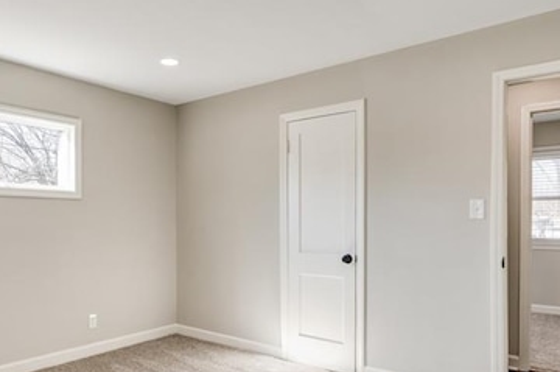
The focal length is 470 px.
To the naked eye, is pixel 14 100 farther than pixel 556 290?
No

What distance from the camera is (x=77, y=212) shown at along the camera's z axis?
4.04 m

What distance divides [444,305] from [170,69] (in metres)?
2.83

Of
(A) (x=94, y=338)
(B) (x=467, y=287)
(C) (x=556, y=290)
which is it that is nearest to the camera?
(B) (x=467, y=287)

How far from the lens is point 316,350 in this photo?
4.04m

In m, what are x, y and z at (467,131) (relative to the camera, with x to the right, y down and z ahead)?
(1.26, -0.36, 3.51)

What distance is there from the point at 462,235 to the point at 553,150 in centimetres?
407

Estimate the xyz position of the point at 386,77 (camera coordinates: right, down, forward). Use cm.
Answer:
(79, -83, 388)

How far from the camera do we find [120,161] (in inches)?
177

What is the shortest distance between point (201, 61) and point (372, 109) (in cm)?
142

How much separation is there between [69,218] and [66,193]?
0.22 metres

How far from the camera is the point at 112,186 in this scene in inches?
173

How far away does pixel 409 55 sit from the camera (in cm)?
377

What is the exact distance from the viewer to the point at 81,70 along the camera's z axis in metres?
3.92

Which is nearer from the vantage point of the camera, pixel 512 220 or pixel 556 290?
pixel 512 220

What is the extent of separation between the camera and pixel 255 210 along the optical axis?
178 inches

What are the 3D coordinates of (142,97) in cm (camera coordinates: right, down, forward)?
(-144, -91, 480)

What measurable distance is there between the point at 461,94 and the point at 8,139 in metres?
3.50

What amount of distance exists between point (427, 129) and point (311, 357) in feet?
6.81

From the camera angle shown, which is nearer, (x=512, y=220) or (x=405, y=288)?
(x=405, y=288)

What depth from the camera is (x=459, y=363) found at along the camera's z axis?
3414mm

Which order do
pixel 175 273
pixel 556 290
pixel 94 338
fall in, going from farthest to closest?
pixel 556 290 > pixel 175 273 > pixel 94 338

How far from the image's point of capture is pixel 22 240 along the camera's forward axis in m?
3.58
